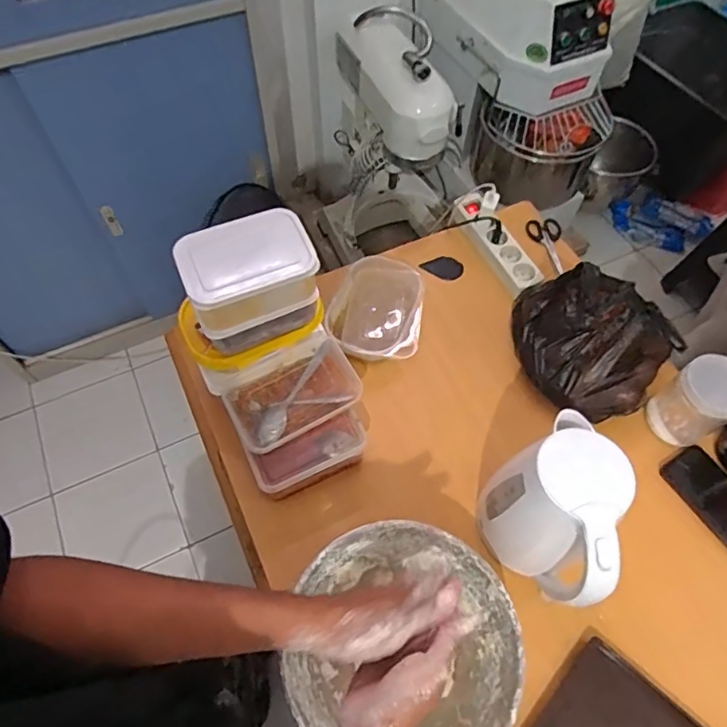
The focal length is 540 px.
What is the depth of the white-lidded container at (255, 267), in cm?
66.5
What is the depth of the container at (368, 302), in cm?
90.0
